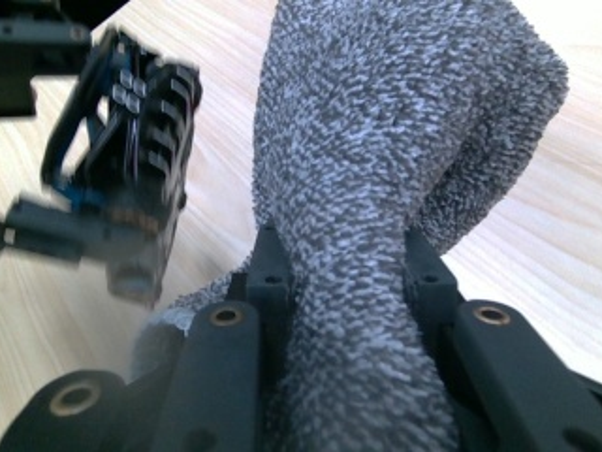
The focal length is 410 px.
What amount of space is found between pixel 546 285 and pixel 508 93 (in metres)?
0.16

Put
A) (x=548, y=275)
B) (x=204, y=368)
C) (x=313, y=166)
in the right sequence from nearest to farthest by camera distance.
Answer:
(x=204, y=368), (x=313, y=166), (x=548, y=275)

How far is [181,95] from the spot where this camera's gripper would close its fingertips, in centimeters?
9.4

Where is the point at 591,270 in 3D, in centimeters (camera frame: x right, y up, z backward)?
(15.3, -2.3, -21.5)

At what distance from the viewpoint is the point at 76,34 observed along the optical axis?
0.520ft

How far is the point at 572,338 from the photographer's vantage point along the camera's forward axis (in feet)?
0.67

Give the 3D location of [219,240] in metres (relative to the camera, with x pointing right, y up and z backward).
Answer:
(-0.058, -0.010, -0.290)

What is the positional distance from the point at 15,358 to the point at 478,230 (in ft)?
1.08

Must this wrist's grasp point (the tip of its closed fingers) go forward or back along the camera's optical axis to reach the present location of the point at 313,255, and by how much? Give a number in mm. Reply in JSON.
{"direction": "back", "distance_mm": 33}

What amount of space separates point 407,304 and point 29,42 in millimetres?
163

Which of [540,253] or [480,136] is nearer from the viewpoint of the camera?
[480,136]

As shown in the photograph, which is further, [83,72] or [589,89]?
[589,89]

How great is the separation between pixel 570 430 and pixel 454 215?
7.4cm

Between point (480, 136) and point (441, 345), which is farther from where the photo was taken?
point (480, 136)

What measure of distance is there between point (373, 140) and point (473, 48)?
0.03m

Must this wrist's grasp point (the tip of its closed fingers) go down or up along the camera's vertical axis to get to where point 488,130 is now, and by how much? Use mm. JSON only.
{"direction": "up", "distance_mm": 31}

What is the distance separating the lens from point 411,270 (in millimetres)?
80

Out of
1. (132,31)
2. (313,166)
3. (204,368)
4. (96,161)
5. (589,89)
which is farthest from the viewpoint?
(132,31)

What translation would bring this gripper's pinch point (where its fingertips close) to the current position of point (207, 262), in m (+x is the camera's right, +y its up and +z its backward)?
(-0.073, -0.017, -0.172)

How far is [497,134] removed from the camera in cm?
9.8

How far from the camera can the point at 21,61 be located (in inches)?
5.99

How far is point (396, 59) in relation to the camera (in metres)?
0.09

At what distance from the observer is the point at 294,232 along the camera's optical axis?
85 mm

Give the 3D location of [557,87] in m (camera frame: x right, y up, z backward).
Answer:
(0.060, 0.032, -0.095)

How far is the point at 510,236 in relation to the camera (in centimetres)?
23.5

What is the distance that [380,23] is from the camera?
8.8 centimetres

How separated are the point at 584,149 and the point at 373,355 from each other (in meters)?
0.25
